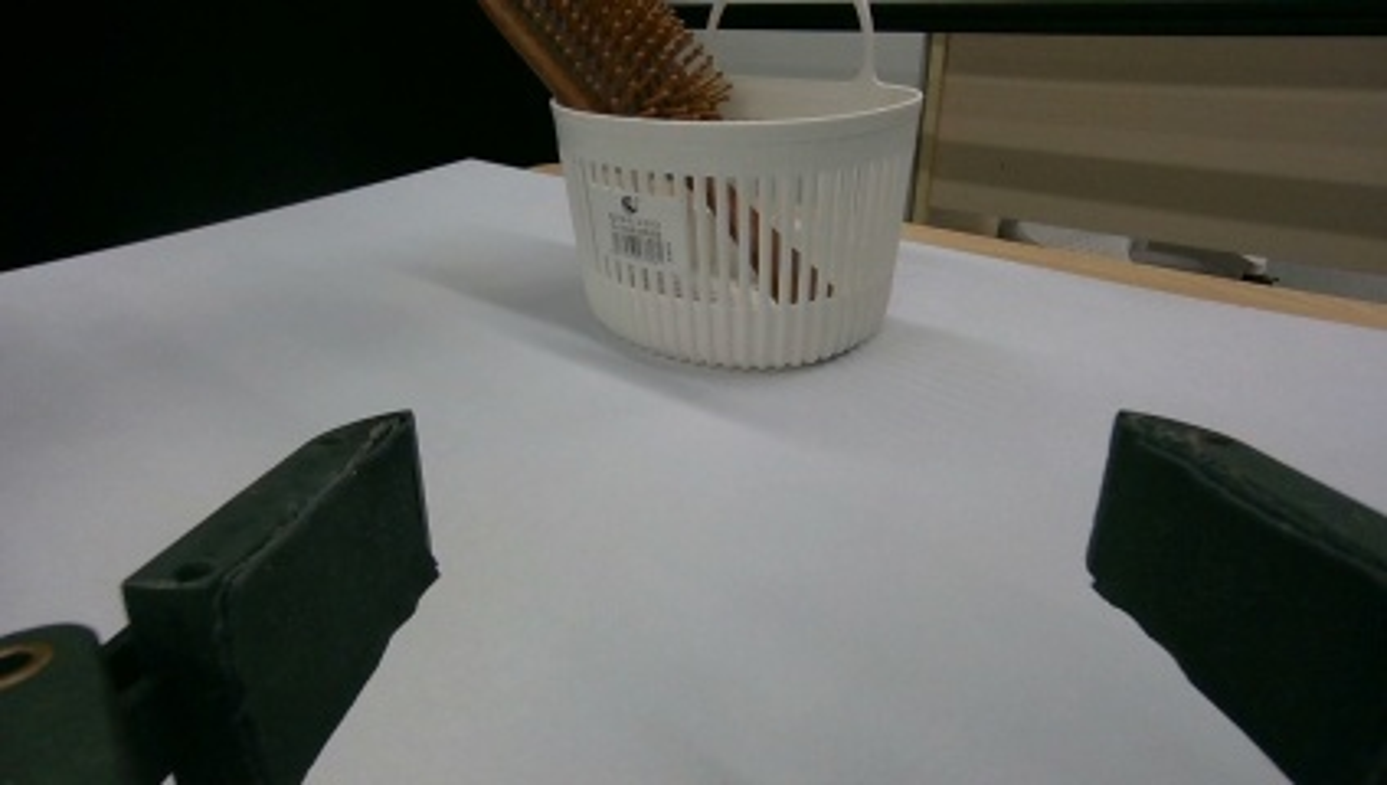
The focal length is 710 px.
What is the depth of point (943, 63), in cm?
133.0
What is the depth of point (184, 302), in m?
0.392
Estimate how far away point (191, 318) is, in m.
0.371
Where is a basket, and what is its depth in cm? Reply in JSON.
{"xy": [737, 214], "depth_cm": 26.1}
